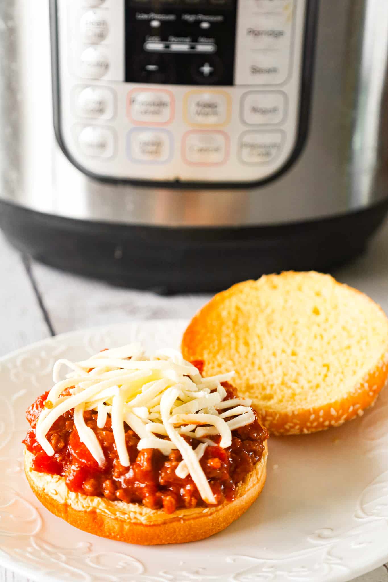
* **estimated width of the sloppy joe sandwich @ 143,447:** 10.4 cm
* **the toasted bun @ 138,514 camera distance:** 43.2 cm
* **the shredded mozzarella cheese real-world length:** 9.0 cm
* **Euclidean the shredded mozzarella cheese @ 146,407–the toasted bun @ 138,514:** 4.9 cm
